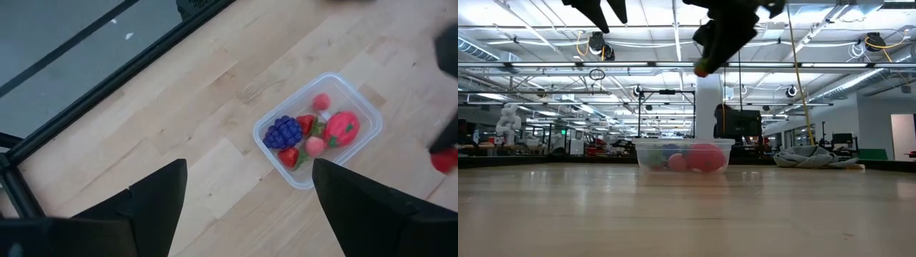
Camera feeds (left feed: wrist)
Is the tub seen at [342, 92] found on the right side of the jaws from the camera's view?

Yes

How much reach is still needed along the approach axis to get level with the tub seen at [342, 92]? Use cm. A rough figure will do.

Roughly 28 centimetres

